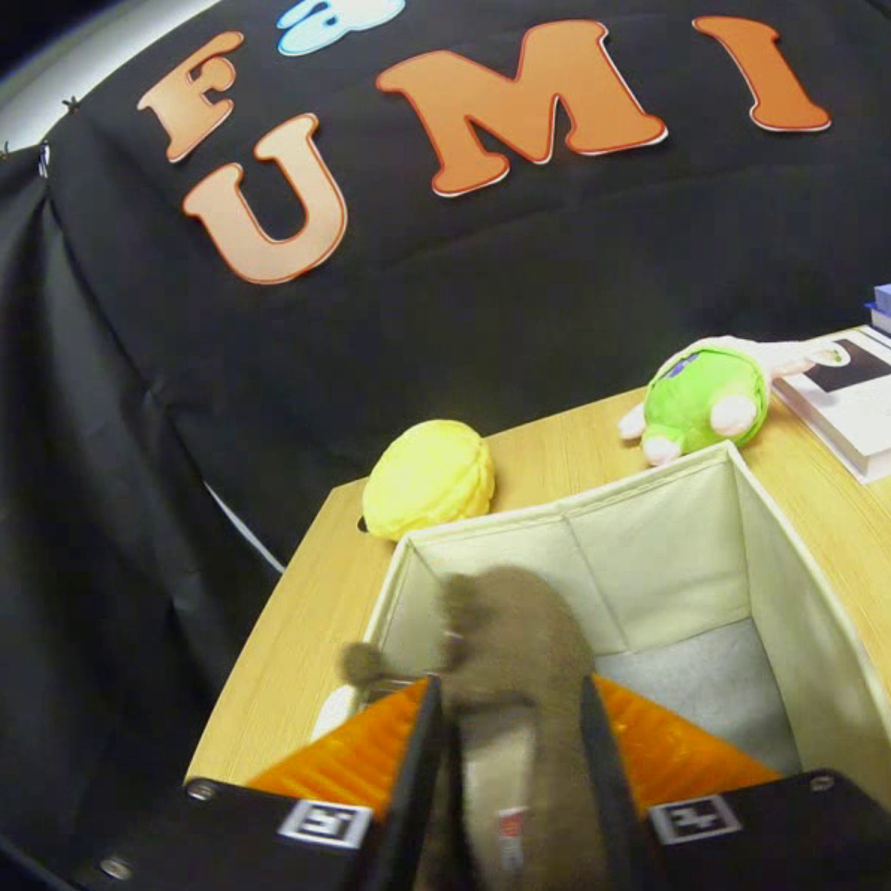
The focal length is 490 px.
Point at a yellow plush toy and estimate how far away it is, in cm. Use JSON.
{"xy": [429, 483], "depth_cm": 50.2}
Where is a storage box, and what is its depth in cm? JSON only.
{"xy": [668, 550], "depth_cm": 26.1}
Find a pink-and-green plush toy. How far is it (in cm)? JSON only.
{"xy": [709, 393], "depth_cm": 41.3}
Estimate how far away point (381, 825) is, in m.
0.066
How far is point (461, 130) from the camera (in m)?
0.514
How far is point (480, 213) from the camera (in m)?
0.599
